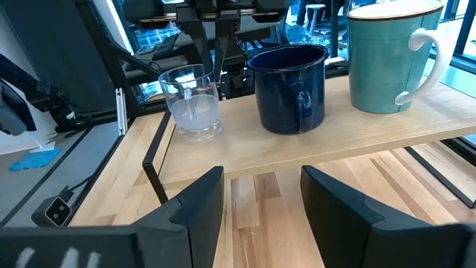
How wide do my fingers need to spread to hold the black mug at pixel 290,88? -> 3.3 inches
I need the actual distance from the white mug at pixel 390,56 to the shelf at pixel 312,145, not the on-screen one. -> 5.1 inches
What distance is the shelf at pixel 312,145 from the camera at? -> 11.3 inches
For this image, determine the depth of the black mug at pixel 290,88. -> 10.5 inches
